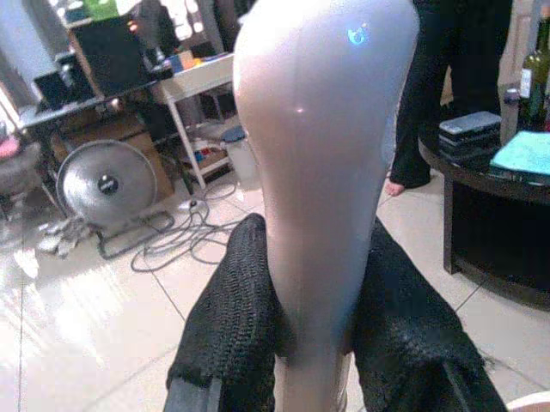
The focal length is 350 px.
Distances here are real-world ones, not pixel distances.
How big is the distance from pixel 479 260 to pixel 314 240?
1042 millimetres

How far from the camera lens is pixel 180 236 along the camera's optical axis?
1.54 metres

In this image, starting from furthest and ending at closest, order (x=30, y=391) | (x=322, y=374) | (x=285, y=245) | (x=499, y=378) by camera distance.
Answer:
(x=30, y=391)
(x=499, y=378)
(x=322, y=374)
(x=285, y=245)

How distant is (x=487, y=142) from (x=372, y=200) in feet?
3.26

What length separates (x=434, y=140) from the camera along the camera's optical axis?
38.64 inches

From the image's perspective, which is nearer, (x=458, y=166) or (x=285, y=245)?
(x=285, y=245)

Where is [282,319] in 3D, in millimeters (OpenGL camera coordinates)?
(1, -22, -70)

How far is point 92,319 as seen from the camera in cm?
122.4

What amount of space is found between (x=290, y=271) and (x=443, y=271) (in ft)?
3.66

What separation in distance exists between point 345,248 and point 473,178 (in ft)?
2.87

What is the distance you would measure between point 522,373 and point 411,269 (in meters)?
0.94

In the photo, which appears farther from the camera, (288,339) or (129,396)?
(129,396)

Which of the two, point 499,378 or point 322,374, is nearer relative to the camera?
point 322,374

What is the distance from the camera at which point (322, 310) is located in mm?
66

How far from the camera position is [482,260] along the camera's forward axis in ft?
3.08

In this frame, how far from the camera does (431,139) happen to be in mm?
991

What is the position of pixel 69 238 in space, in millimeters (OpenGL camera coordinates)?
(-1029, -156, -1724)

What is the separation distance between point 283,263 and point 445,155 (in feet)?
3.14

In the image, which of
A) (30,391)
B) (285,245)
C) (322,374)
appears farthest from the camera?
(30,391)

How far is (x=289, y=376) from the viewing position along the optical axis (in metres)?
0.08

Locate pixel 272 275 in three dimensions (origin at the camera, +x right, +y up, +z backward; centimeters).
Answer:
(-0.1, -1.3, -6.7)

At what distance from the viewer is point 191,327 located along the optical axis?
2.49 inches

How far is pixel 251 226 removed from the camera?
76 mm
